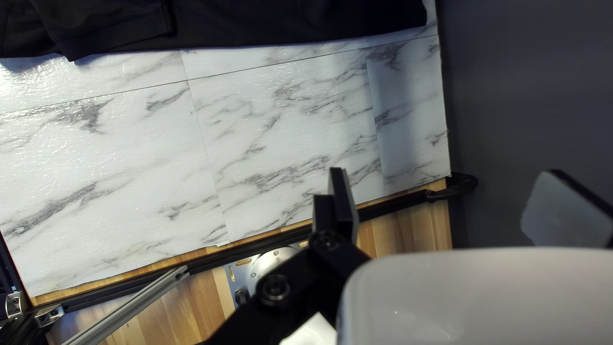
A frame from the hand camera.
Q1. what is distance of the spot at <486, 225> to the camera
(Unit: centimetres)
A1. 68.5

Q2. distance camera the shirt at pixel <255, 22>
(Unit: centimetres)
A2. 52.4

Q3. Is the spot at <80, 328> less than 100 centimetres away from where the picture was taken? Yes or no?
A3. yes

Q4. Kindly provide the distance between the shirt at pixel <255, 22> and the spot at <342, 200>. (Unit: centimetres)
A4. 48.0

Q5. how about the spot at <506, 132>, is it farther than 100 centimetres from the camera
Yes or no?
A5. no

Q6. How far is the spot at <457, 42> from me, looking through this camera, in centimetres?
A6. 62.4

